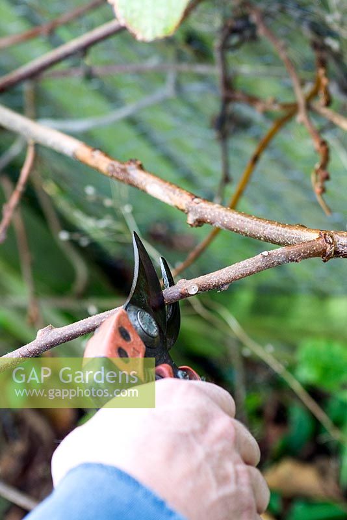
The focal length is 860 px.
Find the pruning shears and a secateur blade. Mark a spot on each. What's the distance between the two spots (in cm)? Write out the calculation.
Pruning shears: at (143, 322), depth ≈ 48.7 cm
Secateur blade: at (148, 305), depth ≈ 49.8 cm
Difference in the image plane ≈ 0.9 cm
Depth difference = 49.8 − 48.7 = 1.1 cm
Distance = √(difference in the image plane² + depth difference²) = √(0.9² + 1.1²) = 1.4 cm
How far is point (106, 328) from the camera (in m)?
0.467
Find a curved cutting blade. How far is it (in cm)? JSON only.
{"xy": [147, 286], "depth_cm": 50.1}
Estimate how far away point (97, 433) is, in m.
0.451
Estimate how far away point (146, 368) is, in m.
0.486
